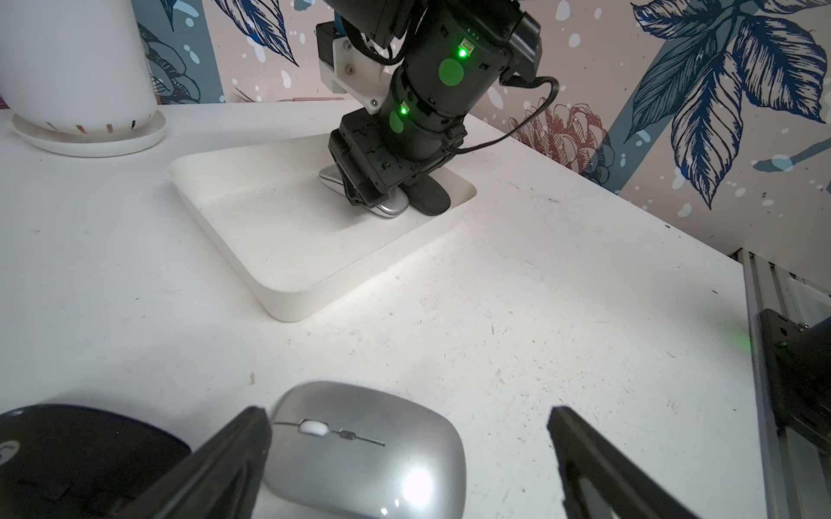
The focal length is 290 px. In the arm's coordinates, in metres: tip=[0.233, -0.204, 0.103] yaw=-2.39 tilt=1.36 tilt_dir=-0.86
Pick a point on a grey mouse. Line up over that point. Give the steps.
Grey mouse: at (365, 455)
Going straight down, the gripper lands at: (377, 488)
Gap right in the image ≈ -0.007 m
Gap up in the image ≈ 0.012 m
Image right, in the arm's axes = (cos(yaw), sin(yaw)) = (cos(-2.39), sin(-2.39)) = (-0.731, -0.683)
Image up, in the arm's axes = (-sin(yaw), cos(yaw)) = (0.683, -0.731)
Move = gap right × image right + gap up × image up = -0.007 × (-0.731, -0.683) + 0.012 × (0.683, -0.731) = (0.013, -0.004) m
New position = tip + move = (0.233, -0.204) + (0.013, -0.004) = (0.246, -0.208) m
Length of the move = √(0.013² + (-0.004)²) = 0.014 m
Lined up to begin with (within 0.02 m)? 0.014 < 0.02, so yes
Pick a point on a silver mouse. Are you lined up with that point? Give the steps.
Silver mouse: at (388, 211)
Going straight down, the gripper lands at: (377, 488)
Gap right in the image ≈ -0.011 m (as if seen from straight overhead; perspective puts the point's pixel right of the landing spot)
Gap up in the image ≈ 0.237 m
Image right, in the arm's axes = (cos(yaw), sin(yaw)) = (cos(-2.39), sin(-2.39)) = (-0.731, -0.683)
Image up, in the arm's axes = (-sin(yaw), cos(yaw)) = (0.683, -0.731)
Move = gap right × image right + gap up × image up = -0.011 × (-0.731, -0.683) + 0.237 × (0.683, -0.731) = (0.170, -0.166) m
New position = tip + move = (0.233, -0.204) + (0.170, -0.166) = (0.403, -0.370) m
Length of the move = √(0.170² + (-0.166)²) = 0.238 m
Lined up (within 0.02 m)? 0.238 ≥ 0.02, so no
